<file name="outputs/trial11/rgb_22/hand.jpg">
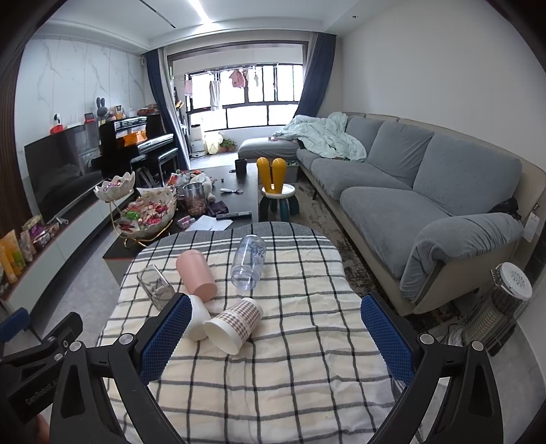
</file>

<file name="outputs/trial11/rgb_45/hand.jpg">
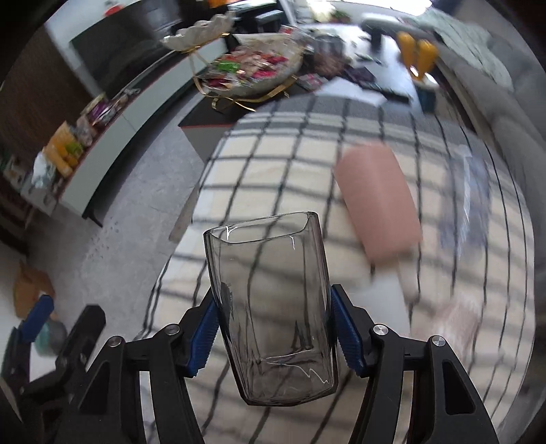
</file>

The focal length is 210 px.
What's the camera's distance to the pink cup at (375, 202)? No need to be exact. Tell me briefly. Close to 0.17 m.
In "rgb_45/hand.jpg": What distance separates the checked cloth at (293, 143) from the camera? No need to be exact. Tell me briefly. About 0.29 m.
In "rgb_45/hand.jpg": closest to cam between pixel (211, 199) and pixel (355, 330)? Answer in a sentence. Pixel (355, 330) sits closer.
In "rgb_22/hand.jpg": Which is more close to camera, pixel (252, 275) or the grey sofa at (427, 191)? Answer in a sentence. Pixel (252, 275) is in front.
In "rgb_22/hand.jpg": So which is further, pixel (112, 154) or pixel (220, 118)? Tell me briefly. pixel (220, 118)
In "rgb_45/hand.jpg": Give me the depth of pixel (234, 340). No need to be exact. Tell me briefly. 0.09 m.
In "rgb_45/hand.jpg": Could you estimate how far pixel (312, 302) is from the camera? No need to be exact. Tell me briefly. 0.09 m or so.
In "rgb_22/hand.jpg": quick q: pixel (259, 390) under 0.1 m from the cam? No
